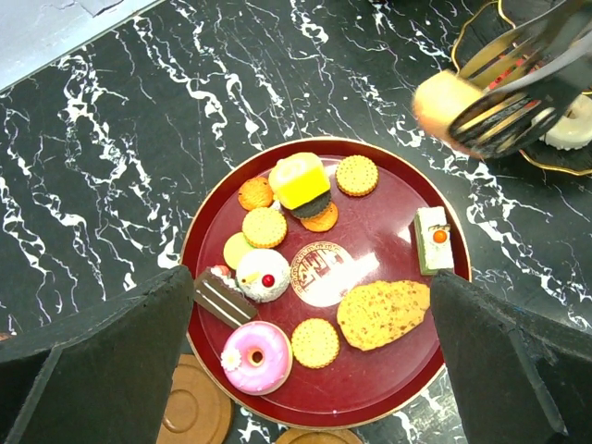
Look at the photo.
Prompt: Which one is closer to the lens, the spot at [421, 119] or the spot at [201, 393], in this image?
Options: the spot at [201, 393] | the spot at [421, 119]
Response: the spot at [421, 119]

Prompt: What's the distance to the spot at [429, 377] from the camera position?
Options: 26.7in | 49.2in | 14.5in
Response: 14.5in

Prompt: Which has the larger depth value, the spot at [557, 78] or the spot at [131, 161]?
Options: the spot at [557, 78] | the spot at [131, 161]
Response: the spot at [131, 161]

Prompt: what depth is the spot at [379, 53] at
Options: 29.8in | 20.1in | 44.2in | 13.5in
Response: 20.1in

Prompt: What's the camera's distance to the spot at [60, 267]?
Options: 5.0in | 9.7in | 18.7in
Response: 18.7in

